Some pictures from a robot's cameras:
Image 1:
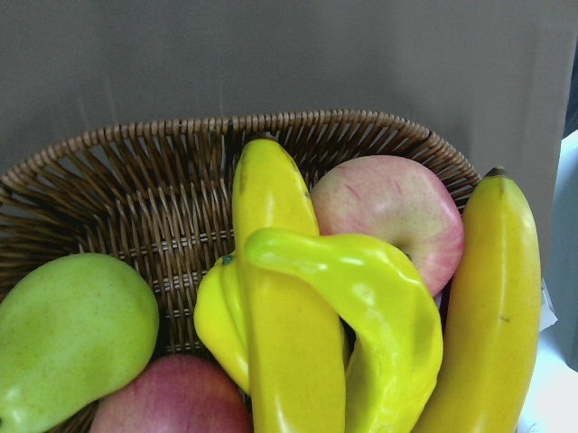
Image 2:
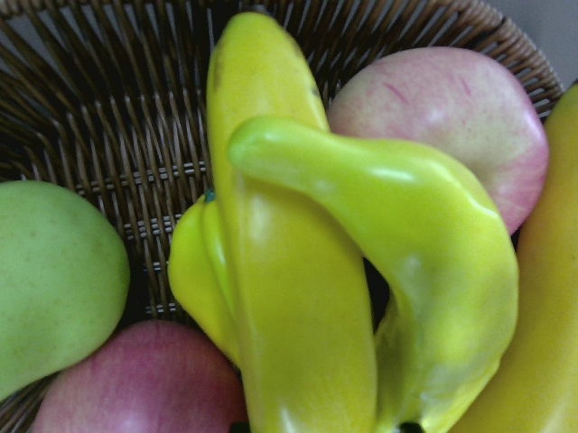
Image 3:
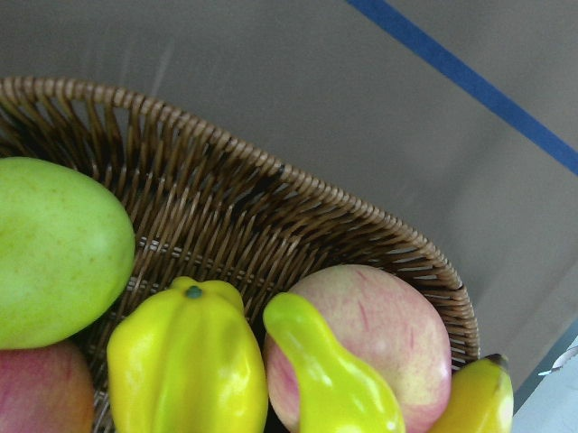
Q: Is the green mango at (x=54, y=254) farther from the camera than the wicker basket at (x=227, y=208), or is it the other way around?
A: The wicker basket
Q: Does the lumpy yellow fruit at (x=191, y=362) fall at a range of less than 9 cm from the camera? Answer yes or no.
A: No
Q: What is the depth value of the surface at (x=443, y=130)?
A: Approximately 21.7 cm
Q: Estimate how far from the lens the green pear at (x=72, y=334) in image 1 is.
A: Approximately 17.2 cm
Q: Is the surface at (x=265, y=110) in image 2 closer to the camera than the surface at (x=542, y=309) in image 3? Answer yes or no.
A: Yes
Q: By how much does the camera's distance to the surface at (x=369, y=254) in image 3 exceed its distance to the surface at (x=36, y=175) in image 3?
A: Approximately 6.3 cm
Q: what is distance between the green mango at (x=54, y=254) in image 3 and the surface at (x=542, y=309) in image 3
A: Approximately 28.1 cm
